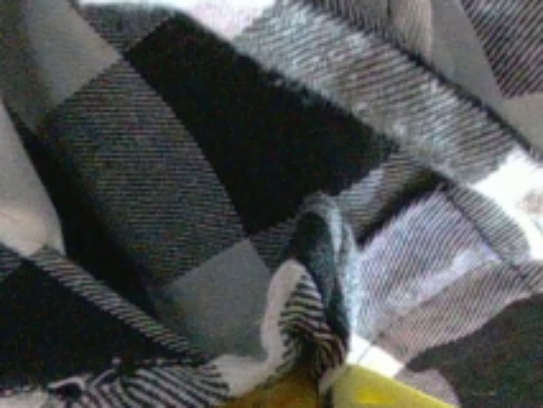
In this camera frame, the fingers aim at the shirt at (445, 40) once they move up.
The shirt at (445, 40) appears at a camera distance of 9.8 centimetres.
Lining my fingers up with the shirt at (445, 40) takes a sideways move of 1.9 centimetres to the right.
